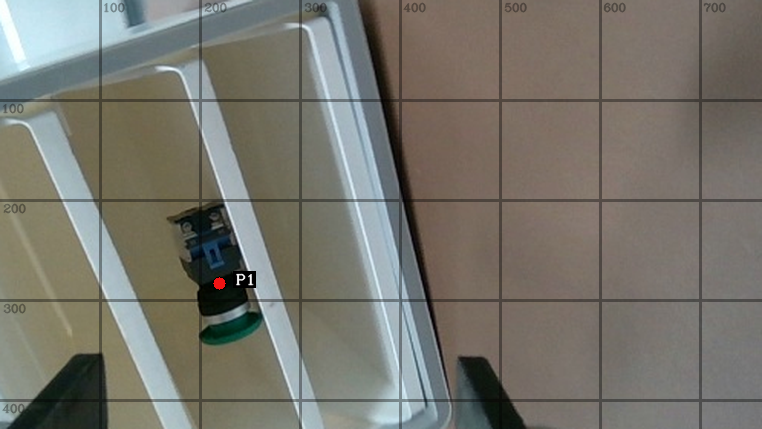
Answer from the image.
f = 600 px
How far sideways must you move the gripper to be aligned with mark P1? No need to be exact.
Left 5 centimetres.
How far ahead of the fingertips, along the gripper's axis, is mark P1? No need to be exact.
Around 17 centimetres.
